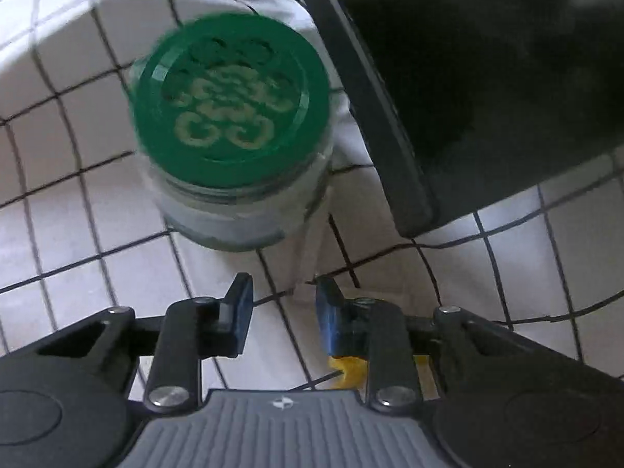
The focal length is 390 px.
How wide is the green-lidded jar at (230,99) where the fingers would close on it? (in cm) Number only.
Answer: 6.3
